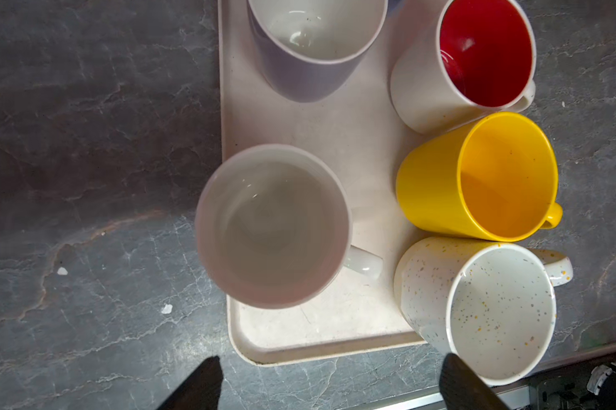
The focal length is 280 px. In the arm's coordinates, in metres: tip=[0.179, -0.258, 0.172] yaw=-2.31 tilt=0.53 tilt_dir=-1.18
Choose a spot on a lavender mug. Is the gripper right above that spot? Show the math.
Lavender mug: at (302, 63)
Spot straight below the gripper: (287, 272)
Offset right in the picture ≈ 0.002 m
Offset up in the picture ≈ 0.134 m
Picture right, in the arm's axes = (cos(yaw), sin(yaw)) = (cos(-2.31), sin(-2.31)) = (-0.674, -0.739)
Picture up, in the arm's axes = (-sin(yaw), cos(yaw)) = (0.739, -0.674)
Move = offset right × picture right + offset up × picture up = 0.002 × (-0.674, -0.739) + 0.134 × (0.739, -0.674) = (0.098, -0.092) m
New position = tip + move = (0.179, -0.258) + (0.098, -0.092) = (0.277, -0.350) m
Length of the move = √(0.098² + (-0.092)²) = 0.134 m
Lined up (within 0.02 m)? 0.134 ≥ 0.02, so no
